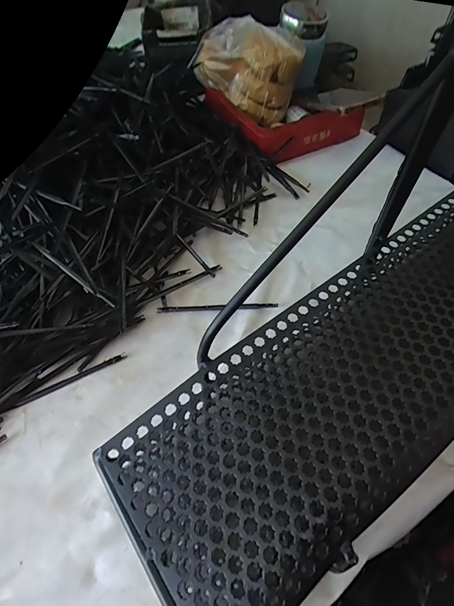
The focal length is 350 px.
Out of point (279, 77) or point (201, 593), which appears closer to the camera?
point (201, 593)

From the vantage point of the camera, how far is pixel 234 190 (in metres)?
0.49

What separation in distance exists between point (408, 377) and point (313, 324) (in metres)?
0.07

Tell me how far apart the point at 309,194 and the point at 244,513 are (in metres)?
0.41

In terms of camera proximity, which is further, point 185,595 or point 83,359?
point 83,359

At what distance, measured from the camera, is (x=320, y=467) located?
8.54 inches

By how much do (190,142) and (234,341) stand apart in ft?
1.09

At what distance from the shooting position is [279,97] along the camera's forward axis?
537 millimetres

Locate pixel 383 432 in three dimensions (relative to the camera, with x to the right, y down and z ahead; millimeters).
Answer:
(100, 83, 226)

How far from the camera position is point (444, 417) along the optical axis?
229mm

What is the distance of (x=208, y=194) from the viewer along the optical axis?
0.49 metres

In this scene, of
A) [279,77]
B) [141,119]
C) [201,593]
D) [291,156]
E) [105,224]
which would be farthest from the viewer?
[291,156]

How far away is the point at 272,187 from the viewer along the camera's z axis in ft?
1.64

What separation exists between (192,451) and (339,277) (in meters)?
0.18

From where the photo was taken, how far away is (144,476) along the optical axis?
225mm

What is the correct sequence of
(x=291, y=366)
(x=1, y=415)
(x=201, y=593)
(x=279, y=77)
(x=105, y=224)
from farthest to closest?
(x=279, y=77), (x=105, y=224), (x=1, y=415), (x=291, y=366), (x=201, y=593)

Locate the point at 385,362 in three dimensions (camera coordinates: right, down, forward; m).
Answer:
(0.114, 0.043, 0.254)

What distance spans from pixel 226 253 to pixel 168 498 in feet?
0.94

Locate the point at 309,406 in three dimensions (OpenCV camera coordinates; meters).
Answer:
(0.056, 0.070, 0.240)

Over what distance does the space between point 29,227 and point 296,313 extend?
0.978 feet

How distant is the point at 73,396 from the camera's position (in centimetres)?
33.7

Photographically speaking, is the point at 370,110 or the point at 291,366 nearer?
the point at 291,366

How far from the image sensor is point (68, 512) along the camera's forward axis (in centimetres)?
28.5
